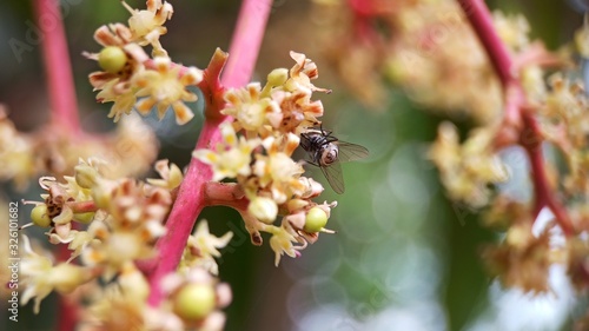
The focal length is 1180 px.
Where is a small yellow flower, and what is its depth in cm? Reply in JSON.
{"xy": [47, 276], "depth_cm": 11.6}
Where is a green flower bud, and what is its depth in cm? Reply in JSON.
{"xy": [194, 302], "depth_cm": 10.1}
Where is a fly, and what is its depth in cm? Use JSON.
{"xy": [330, 154], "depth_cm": 14.5}
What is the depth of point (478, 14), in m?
0.171
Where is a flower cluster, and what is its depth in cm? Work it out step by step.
Pixel: (272, 156)
Edge pixels: (270, 73), (277, 264)
Size in the image = sqrt((277 - 270)^2 + (264 - 73)^2) = 191 px
Real size: about 1.9 cm
Distance = focal length * real size / size in the image = 1180 * 1.9 / 191 = 11.7 cm
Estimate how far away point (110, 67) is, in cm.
12.0
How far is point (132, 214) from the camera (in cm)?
10.9
